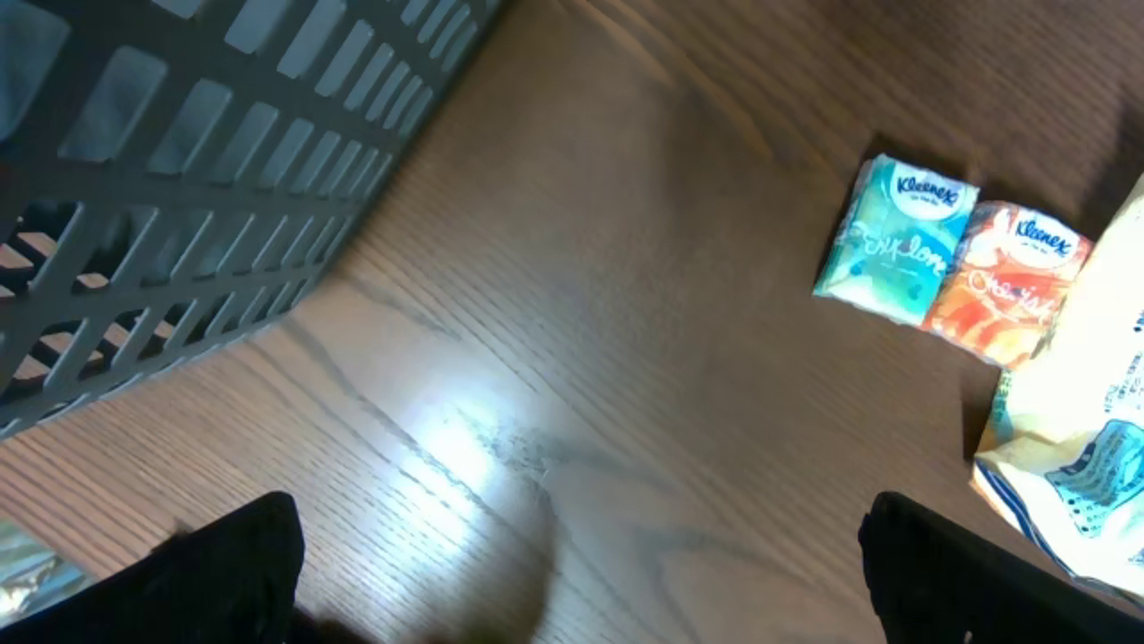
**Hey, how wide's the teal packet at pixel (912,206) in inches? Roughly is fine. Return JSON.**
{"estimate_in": 2}

